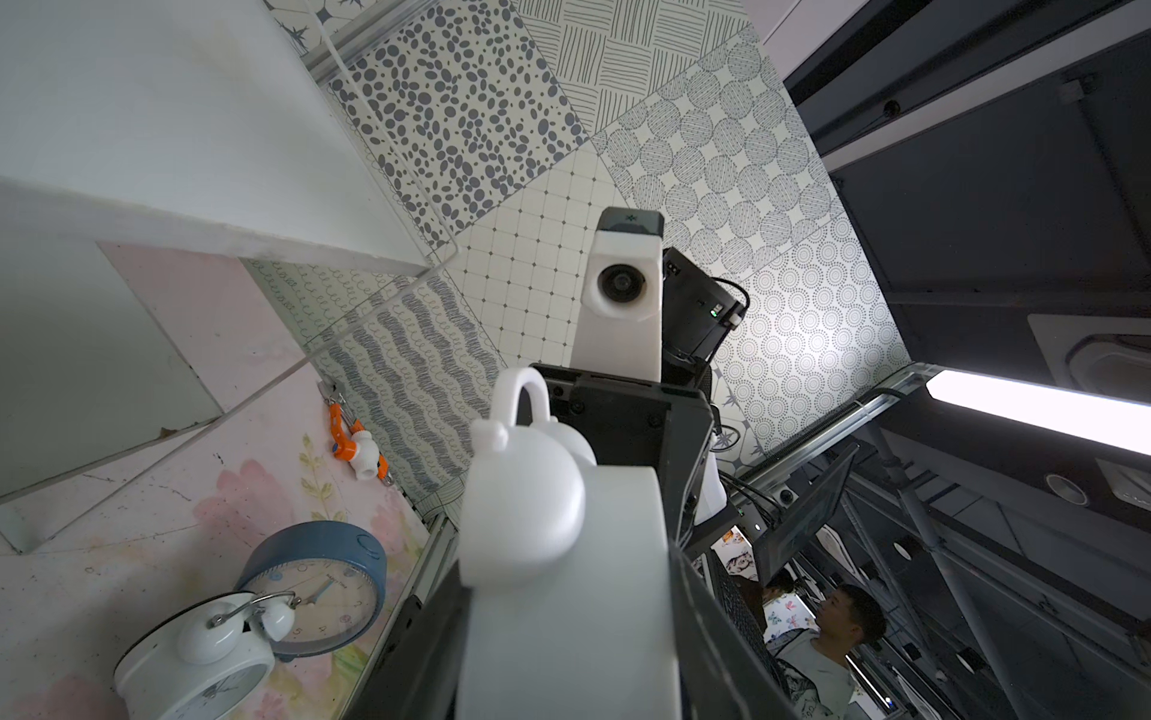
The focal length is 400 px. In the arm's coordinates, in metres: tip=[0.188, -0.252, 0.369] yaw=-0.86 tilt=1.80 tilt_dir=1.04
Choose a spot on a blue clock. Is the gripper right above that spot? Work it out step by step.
Blue clock: at (334, 595)
Going straight down, the gripper lands at: (568, 578)
Offset right in the image ≈ 0.022 m (as if seen from straight overhead; perspective puts the point's pixel left of the landing spot)
Offset up in the image ≈ 0.270 m (as if seen from straight overhead; perspective puts the point's pixel below the landing spot)
Image right, in the arm's axes = (cos(yaw), sin(yaw)) = (cos(-0.86), sin(-0.86)) = (0.652, -0.758)
Image up, in the arm's axes = (-sin(yaw), cos(yaw)) = (0.758, 0.652)
Move = offset right * image right + offset up * image up = 0.022 * (0.652, -0.758) + 0.270 * (0.758, 0.652) = (0.219, 0.159) m
Target = tip + move = (0.188, -0.252) + (0.219, 0.159) = (0.407, -0.093) m
Distance to move = sqrt(0.219^2 + 0.159^2) = 0.271 m
Lined up (within 0.02 m)? 0.271 >= 0.02, so no
